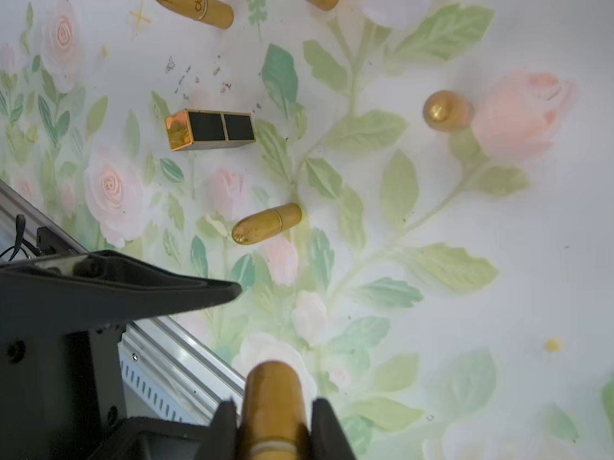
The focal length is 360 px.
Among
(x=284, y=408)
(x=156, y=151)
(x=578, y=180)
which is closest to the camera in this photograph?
(x=284, y=408)

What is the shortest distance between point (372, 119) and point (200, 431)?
0.670ft

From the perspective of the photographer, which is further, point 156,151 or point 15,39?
point 15,39

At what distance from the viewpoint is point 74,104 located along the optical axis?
16.15 inches

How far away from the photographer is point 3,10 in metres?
0.442

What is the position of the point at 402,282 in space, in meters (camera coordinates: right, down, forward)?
(0.067, 0.034, 0.272)

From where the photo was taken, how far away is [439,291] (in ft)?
0.855

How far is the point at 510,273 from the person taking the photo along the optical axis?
239 mm

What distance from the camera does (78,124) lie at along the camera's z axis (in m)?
0.414

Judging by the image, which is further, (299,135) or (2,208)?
(2,208)

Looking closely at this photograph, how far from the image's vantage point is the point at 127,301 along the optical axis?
12.1 centimetres

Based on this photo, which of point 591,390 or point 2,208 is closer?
point 591,390

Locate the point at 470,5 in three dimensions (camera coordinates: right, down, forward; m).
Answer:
(0.095, -0.124, 0.217)

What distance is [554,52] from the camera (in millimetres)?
206

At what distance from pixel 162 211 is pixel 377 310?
0.238 metres

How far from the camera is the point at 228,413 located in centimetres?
8.7

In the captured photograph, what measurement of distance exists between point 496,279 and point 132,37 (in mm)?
379

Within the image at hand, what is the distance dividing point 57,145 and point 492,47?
1.610 feet

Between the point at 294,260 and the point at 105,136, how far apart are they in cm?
26.8

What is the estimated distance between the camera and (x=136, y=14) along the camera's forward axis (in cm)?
33.8

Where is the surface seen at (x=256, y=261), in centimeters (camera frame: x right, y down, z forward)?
(-4.7, 2.7, 32.9)

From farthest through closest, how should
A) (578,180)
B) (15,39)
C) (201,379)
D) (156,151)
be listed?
(15,39) > (201,379) > (156,151) > (578,180)

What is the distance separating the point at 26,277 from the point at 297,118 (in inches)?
8.34
